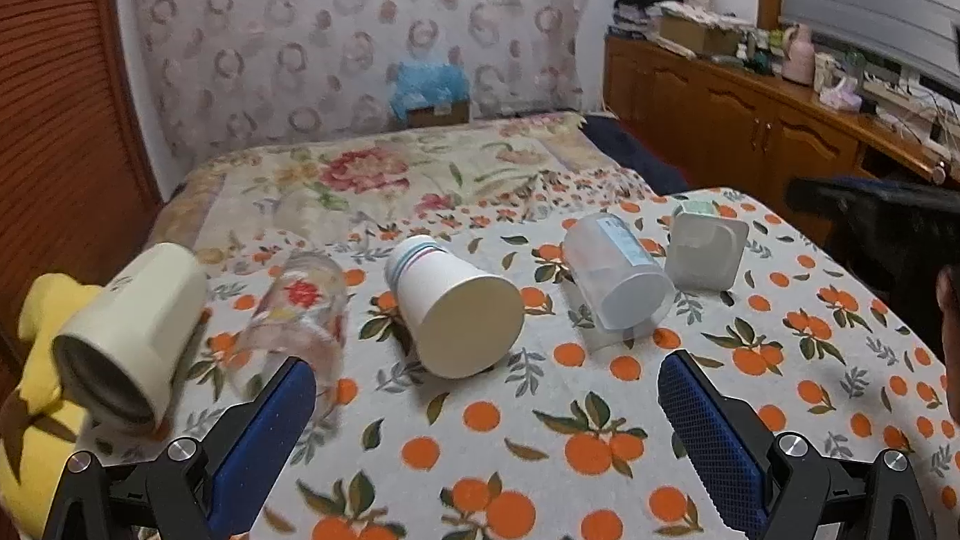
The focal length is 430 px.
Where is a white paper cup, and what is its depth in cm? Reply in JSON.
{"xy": [464, 315], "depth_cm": 23.3}
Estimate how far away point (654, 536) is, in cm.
16.0
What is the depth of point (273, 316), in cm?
21.3
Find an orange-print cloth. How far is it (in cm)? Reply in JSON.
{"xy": [522, 511], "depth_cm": 17.9}
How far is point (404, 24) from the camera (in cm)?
183.7
